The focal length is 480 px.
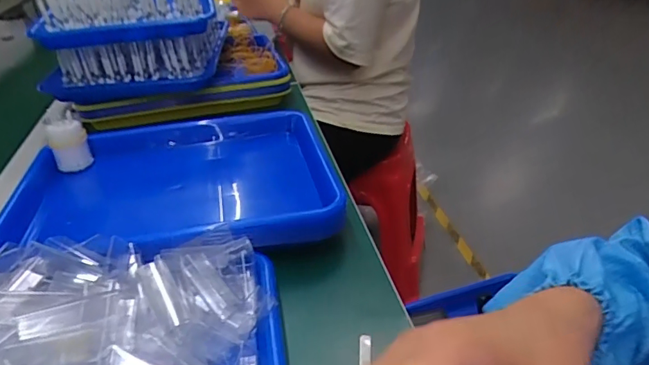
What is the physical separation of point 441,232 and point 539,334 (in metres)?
1.625

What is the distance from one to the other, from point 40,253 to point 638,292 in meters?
0.419

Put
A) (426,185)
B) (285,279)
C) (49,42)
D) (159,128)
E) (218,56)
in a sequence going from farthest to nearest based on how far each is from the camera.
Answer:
(426,185) → (218,56) → (49,42) → (159,128) → (285,279)

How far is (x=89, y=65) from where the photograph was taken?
71.8 cm

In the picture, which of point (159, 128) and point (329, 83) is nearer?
point (159, 128)

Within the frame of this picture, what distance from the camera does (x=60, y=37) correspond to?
2.271 ft

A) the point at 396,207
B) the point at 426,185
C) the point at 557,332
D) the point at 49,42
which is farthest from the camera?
the point at 426,185

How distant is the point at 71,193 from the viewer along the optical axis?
1.945ft

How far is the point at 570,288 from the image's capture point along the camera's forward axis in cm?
26.2

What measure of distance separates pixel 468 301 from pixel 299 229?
41.6 centimetres

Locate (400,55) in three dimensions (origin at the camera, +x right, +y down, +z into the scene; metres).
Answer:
(0.177, -0.298, 1.118)

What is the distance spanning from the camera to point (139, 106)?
2.416 feet

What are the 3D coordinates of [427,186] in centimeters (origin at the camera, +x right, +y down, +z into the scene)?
(38.6, 1.3, 178.0)

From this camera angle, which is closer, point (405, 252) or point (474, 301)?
point (474, 301)

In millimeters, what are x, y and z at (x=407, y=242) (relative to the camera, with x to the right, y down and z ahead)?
(245, 178, 1411)

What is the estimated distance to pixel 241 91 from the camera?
2.578ft

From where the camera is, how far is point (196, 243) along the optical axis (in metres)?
0.420

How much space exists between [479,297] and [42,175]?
2.063ft

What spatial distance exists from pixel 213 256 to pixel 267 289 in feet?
0.225

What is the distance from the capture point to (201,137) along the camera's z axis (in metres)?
0.637

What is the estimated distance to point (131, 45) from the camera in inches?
27.48

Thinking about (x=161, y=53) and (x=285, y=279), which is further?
(x=161, y=53)

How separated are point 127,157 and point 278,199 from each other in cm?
20.3
